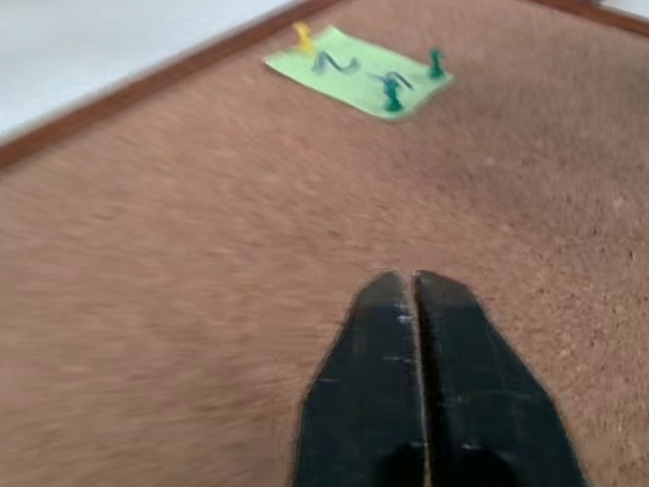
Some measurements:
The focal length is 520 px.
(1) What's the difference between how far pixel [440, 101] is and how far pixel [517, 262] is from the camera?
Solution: 2.5 inches
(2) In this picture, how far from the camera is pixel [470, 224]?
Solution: 7.0 inches
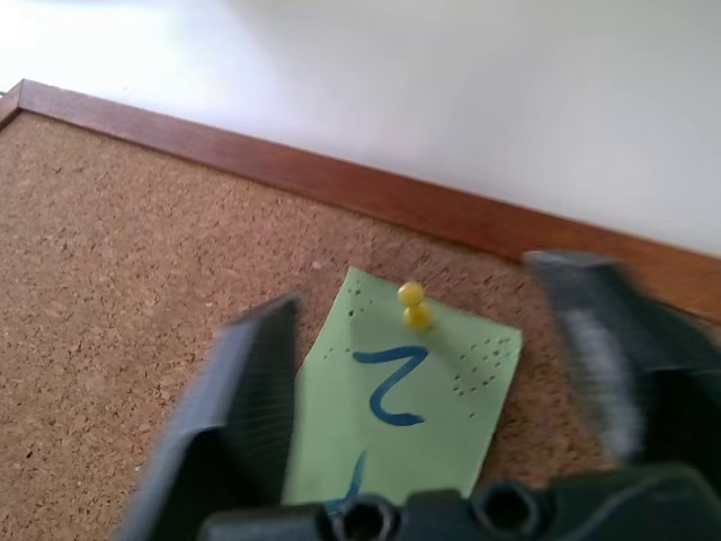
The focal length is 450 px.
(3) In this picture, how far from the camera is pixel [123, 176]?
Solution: 7.0 inches
